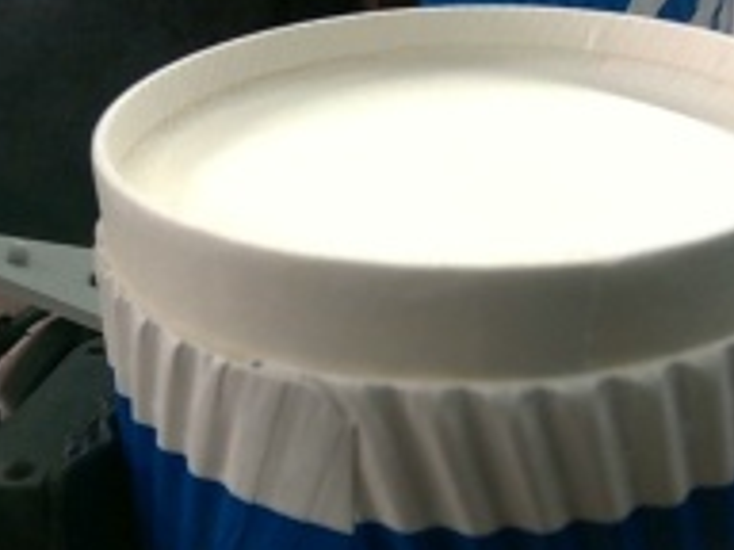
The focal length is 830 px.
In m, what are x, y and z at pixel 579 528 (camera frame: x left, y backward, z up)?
(-0.014, -0.053, -0.017)

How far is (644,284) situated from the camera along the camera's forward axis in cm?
5.0

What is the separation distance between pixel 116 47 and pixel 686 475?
132.0 centimetres

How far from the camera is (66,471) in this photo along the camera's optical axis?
0.065m

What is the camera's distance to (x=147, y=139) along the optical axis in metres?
0.072

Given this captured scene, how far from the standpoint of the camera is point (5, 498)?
2.48 inches

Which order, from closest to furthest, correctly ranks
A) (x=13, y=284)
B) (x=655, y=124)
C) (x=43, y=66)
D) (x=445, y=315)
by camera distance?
1. (x=445, y=315)
2. (x=655, y=124)
3. (x=13, y=284)
4. (x=43, y=66)

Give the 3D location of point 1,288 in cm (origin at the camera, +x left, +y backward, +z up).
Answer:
(9.1, -20.9, -0.4)

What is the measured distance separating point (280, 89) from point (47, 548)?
0.160 feet

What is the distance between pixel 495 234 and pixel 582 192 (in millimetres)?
10

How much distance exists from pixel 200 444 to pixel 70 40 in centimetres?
129.5

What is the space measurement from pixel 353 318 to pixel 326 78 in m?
0.046

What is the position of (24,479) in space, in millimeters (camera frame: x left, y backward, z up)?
(26, -64, -16)

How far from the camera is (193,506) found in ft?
0.196

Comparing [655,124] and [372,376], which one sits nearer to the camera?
[372,376]

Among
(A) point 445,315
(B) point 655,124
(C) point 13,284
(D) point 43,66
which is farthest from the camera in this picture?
(D) point 43,66

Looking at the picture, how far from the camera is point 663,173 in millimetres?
67

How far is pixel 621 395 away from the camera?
5.1cm

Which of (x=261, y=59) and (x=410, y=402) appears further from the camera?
(x=261, y=59)

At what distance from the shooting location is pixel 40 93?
122.9 centimetres

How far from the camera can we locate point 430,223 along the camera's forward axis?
60 millimetres

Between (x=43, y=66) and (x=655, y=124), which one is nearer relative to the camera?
(x=655, y=124)
